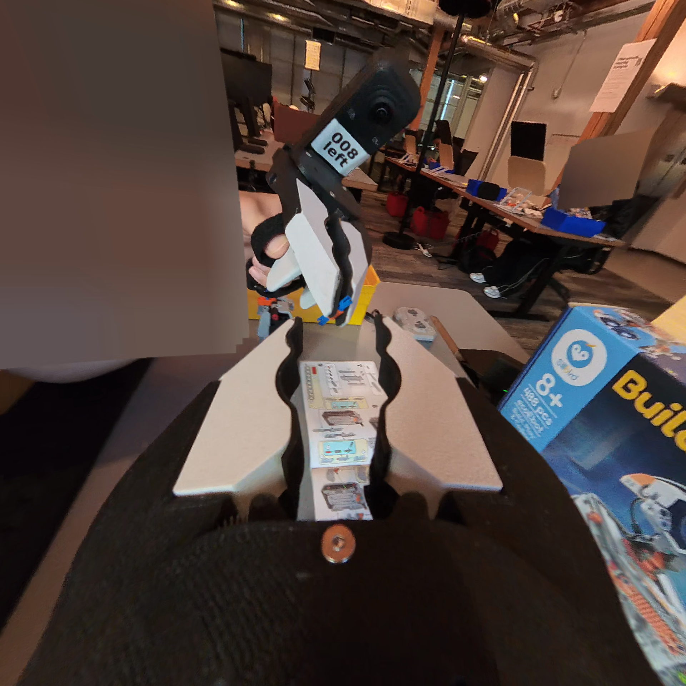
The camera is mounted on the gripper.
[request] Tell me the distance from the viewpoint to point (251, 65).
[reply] 4607 mm
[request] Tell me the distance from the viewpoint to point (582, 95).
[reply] 4623 mm
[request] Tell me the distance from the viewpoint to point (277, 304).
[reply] 370 mm
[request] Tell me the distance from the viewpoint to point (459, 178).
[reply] 3436 mm
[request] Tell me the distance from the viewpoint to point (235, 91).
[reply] 4165 mm
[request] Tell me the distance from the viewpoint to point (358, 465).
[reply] 329 mm
